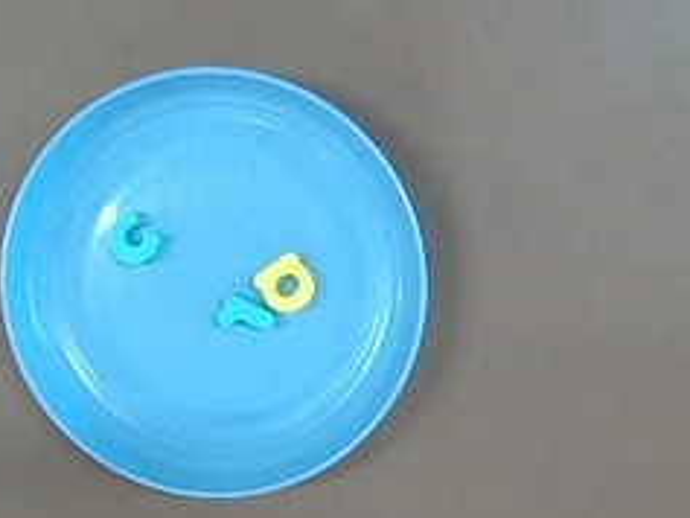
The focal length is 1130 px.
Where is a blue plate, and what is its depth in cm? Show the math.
Position in the image: (193, 178)
Edge pixels: (61, 130), (366, 434)
Apparent size = √((366 - 61)² + (434 - 130)²) = 431 px
Real size ≈ 19.7 cm
Distance from the camera = focal length · real size / apparent size = 1130 · 19.7 / 431 = 51.6 cm
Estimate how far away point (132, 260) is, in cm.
53.3
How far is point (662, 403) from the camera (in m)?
0.540
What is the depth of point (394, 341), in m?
0.528
